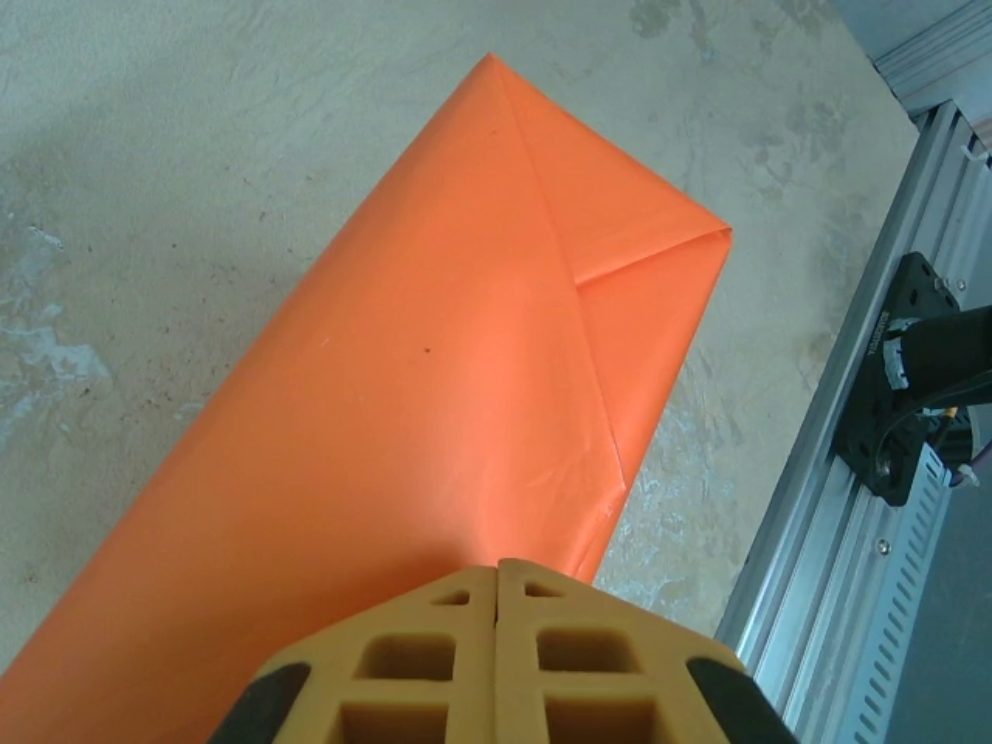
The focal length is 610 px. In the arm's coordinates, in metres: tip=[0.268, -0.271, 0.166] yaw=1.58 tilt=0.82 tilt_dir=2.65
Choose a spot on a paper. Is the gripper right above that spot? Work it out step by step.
Paper: at (419, 388)
Where the gripper would land: (306, 544)
Error right in the image: about -0.014 m, ignoring height (the point only appears right of the landing spot because of the viewpoint)
Error up in the image: about 0.030 m
Image right, in the arm's axes = (cos(yaw), sin(yaw)) = (cos(1.58), sin(1.58)) = (-0.009, 1.000)
Image up, in the arm's axes = (-sin(yaw), cos(yaw)) = (-1.000, -0.009)
Move = error right * image right + error up * image up = -0.014 * (-0.009, 1.000) + 0.030 * (-1.000, -0.009) = (-0.030, -0.014) m
Target = tip + move = (0.268, -0.271) + (-0.030, -0.014) = (0.238, -0.285) m
Distance to move = sqrt((-0.030)^2 + (-0.014)^2) = 0.033 m
Lined up (within 0.02 m)? 0.033 >= 0.02, so no
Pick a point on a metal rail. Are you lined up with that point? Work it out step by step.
Metal rail: at (837, 512)
Where the gripper would land: (306, 544)
Error right in the image: about 0.322 m
Error up in the image: about 0.013 m
Image right, in the arm's axes = (cos(yaw), sin(yaw)) = (cos(1.58), sin(1.58)) = (-0.009, 1.000)
Image up, in the arm's axes = (-sin(yaw), cos(yaw)) = (-1.000, -0.009)
Move = error right * image right + error up * image up = 0.322 * (-0.009, 1.000) + 0.013 * (-1.000, -0.009) = (-0.016, 0.322) m
Target = tip + move = (0.268, -0.271) + (-0.016, 0.322) = (0.252, 0.051) m
Distance to move = sqrt((-0.016)^2 + 0.322^2) = 0.322 m
Lined up (within 0.02 m)? 0.322 >= 0.02, so no
